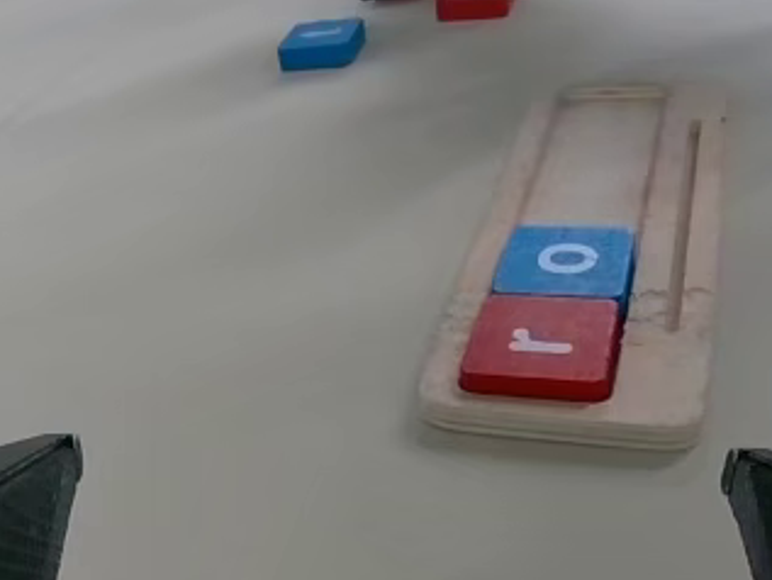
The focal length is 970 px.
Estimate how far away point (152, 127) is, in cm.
40.4
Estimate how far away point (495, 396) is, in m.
0.224
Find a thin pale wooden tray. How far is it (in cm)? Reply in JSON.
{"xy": [605, 154], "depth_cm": 30.7}
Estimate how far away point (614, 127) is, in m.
0.319
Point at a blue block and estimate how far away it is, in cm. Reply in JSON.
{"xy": [322, 42], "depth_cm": 40.3}
